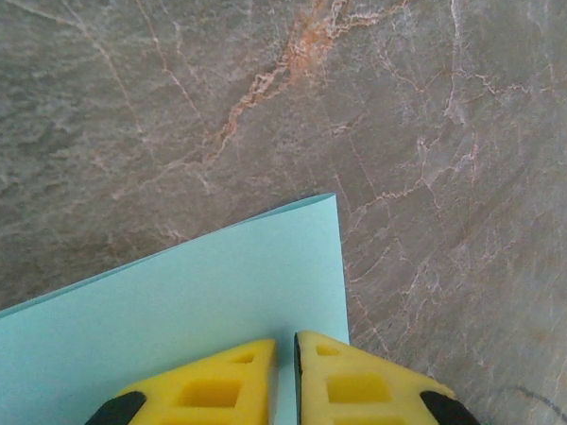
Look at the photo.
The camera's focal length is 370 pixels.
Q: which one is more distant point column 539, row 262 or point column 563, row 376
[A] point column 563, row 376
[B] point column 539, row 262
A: A
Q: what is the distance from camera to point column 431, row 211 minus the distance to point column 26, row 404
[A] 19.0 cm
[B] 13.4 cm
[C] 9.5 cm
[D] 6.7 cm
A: D
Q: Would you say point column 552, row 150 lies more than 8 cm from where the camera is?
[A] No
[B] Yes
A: B
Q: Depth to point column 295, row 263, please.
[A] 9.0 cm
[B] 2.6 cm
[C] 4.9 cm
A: A
